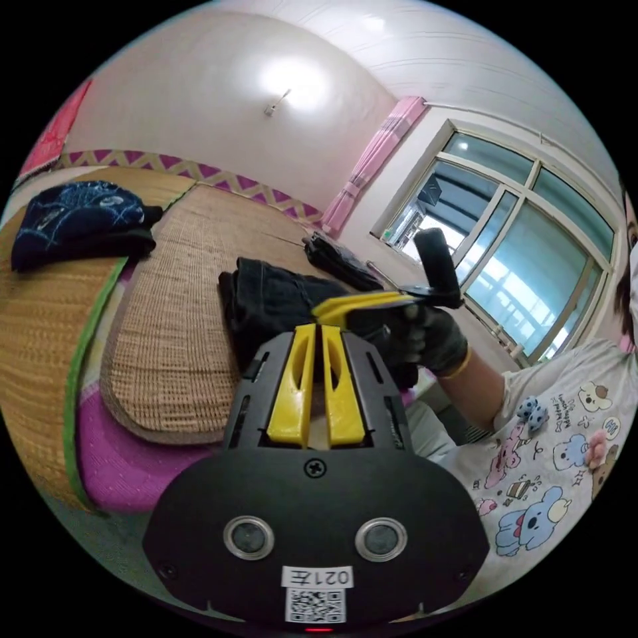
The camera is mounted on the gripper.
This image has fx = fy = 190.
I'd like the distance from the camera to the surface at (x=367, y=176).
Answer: I'd estimate 66.9 in.
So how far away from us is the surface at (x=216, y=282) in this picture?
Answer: Maybe 13.4 in.
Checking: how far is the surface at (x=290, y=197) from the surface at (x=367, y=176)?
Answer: I'd say 35.9 in.
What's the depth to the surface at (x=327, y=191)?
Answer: About 77.3 in from the camera.
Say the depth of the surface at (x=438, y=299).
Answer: I'd estimate 8.1 in.
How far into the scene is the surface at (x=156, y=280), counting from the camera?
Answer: Its depth is about 9.7 in.
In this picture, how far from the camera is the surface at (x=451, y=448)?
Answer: About 16.2 in.
